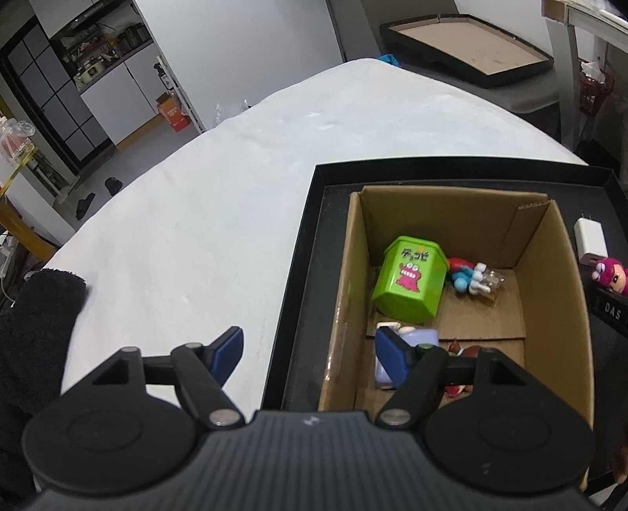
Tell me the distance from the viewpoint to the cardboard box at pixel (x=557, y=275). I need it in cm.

14.3 cm

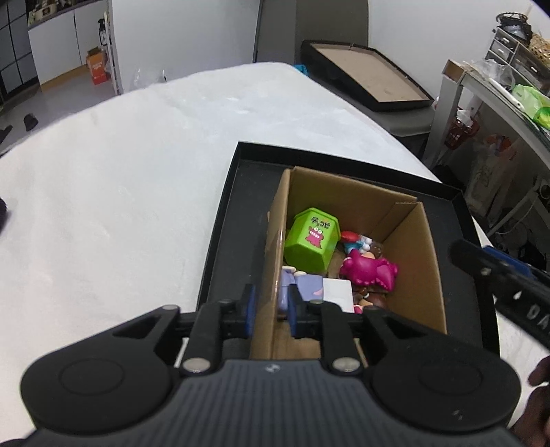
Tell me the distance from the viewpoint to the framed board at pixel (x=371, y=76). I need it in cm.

69.5 cm

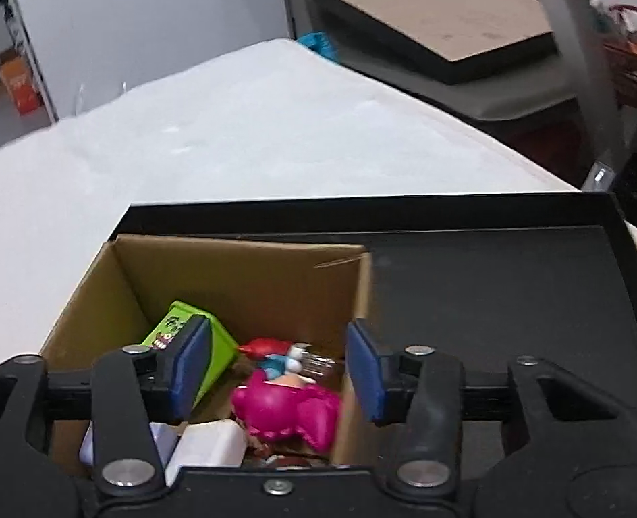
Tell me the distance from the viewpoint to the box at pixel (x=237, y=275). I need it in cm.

27.7 cm

